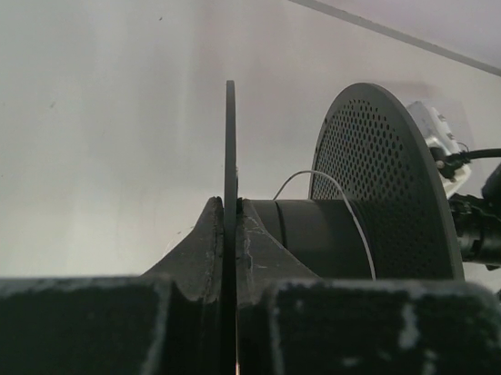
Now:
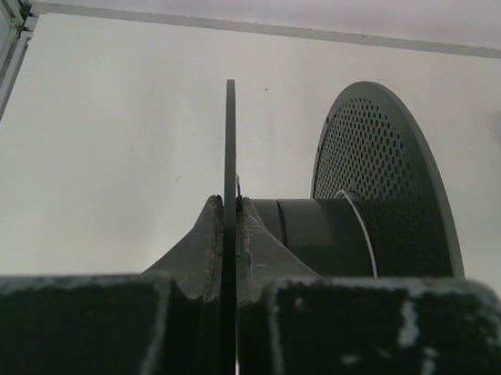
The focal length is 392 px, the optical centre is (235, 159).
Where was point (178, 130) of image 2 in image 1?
[57, 48]
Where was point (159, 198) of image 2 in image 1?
[30, 124]
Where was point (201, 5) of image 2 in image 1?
out of view
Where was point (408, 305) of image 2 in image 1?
on the gripper
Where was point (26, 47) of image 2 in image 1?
out of view
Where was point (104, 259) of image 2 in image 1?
out of view
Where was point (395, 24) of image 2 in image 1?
out of view
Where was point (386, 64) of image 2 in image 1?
[281, 15]
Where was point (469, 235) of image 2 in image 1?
hidden
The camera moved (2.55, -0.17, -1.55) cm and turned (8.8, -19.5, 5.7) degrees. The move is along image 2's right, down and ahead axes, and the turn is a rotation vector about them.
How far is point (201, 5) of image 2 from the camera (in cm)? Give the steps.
In image 1: out of view, so can't triangulate
Depth ~ 60.6 cm
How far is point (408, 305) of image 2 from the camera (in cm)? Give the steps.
In image 1: it moves with the camera, so can't triangulate
Depth ~ 3.3 cm
